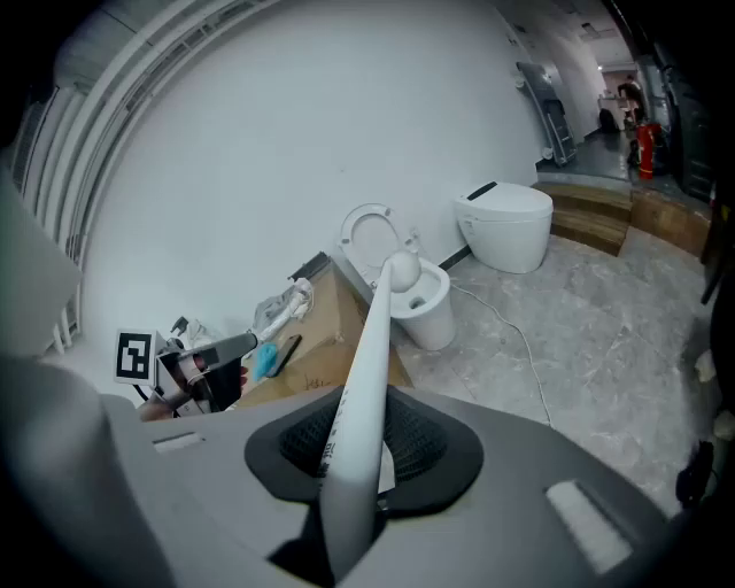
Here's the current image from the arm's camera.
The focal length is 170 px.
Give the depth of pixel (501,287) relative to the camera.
It's 97.5 cm away.
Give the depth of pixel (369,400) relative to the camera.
It's 8.1 cm away.
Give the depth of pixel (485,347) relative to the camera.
It's 79.3 cm away.
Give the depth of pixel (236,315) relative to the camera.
It's 114.5 cm away.
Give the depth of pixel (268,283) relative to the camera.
It's 112.4 cm away.
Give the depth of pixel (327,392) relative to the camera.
It's 8.8 cm away.
